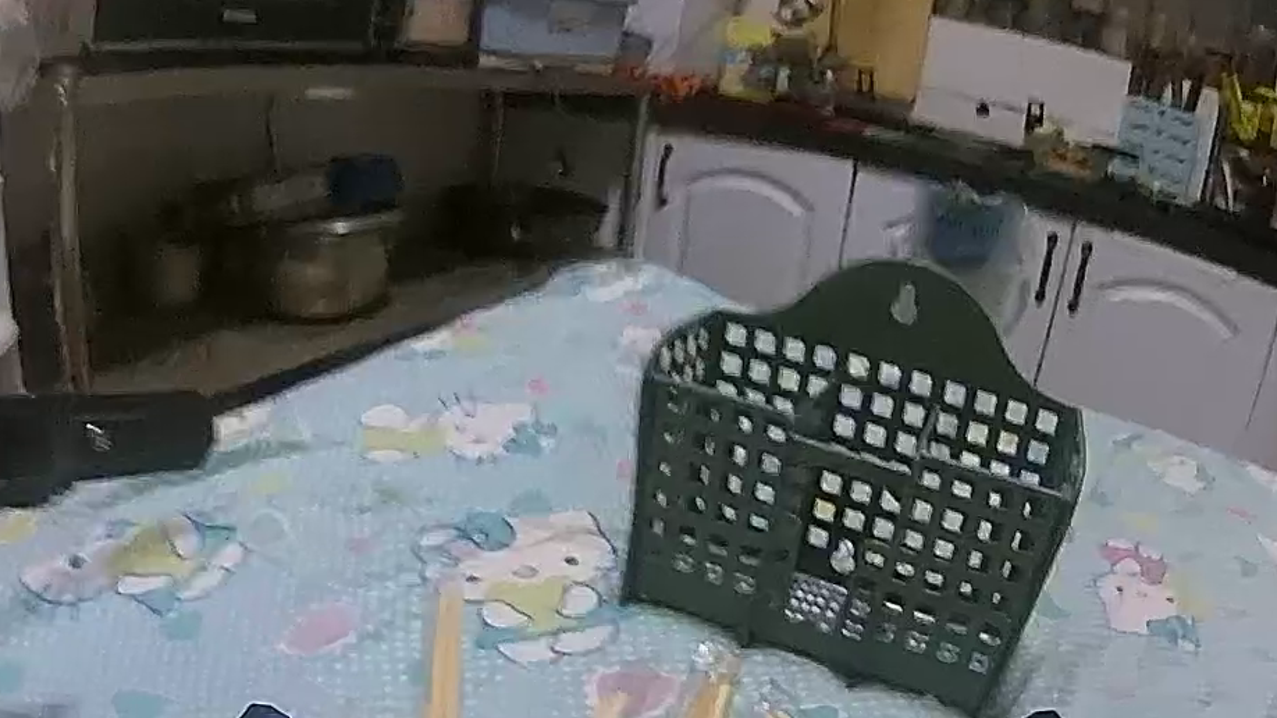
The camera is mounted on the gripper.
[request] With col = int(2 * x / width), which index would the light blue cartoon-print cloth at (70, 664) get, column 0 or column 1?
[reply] column 0
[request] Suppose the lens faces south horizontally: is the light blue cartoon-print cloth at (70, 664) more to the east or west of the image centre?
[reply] east
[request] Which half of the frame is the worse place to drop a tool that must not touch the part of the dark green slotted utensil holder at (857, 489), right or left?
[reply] right
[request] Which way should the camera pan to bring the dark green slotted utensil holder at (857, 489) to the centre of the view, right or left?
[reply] right
